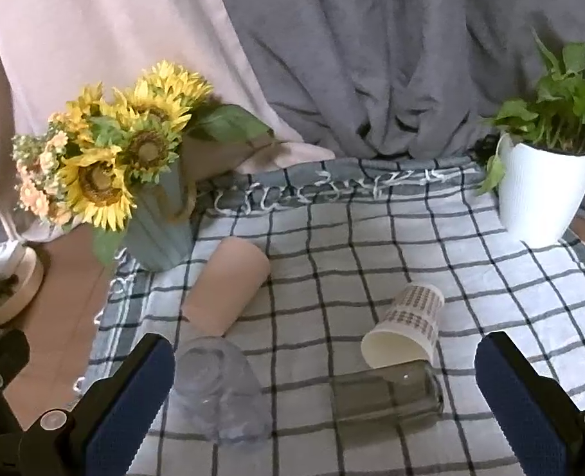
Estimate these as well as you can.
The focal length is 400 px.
[request] Does the point at (x=508, y=77) appear closer to the camera than the point at (x=137, y=384) in this picture? Answer in JSON.
[reply] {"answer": false}
[request] Distance, the point at (x=521, y=90) to the point at (x=393, y=360)? (in m) No need to be exact. Answer in JSON.
[reply] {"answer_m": 0.46}
[request] Is the point at (x=427, y=384) out past 0.1 m from the camera? Answer in JSON.
[reply] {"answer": true}
[request] Can you tell how far the point at (x=521, y=90) is from the camera? (in m) No need to be exact. Answer in JSON.
[reply] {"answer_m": 0.51}
